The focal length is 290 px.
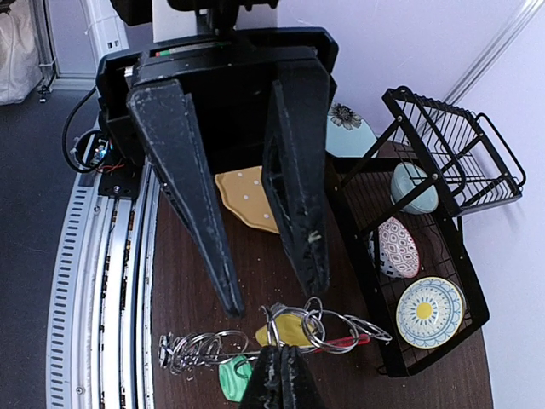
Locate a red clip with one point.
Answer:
(343, 343)

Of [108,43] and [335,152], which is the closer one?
[108,43]

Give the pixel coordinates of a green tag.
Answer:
[228, 377]

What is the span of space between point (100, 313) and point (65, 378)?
0.111m

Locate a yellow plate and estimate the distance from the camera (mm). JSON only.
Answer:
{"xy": [247, 198], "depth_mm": 493}

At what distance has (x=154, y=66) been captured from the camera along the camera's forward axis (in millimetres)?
88

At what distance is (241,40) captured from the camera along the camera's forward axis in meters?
0.103

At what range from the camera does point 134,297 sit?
0.362 m

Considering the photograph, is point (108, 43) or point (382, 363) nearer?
point (108, 43)

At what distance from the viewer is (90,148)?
450 mm

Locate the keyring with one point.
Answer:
(311, 328)

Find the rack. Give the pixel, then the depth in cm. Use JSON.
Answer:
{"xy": [443, 247], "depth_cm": 58.2}

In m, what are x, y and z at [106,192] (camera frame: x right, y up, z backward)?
(-0.274, 0.015, -0.413)

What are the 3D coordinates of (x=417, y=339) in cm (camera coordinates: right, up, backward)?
(24.2, -23.5, -41.7)

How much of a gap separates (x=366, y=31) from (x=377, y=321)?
1.873ft

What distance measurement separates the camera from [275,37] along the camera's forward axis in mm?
109

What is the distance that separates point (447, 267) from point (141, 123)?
65.7cm

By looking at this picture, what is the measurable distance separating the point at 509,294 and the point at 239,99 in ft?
2.346

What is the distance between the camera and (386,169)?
625 millimetres

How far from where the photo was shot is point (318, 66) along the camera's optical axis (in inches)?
3.92

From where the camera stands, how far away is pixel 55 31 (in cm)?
40.4

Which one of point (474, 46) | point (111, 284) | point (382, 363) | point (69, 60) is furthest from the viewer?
point (474, 46)

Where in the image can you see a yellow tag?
[285, 331]
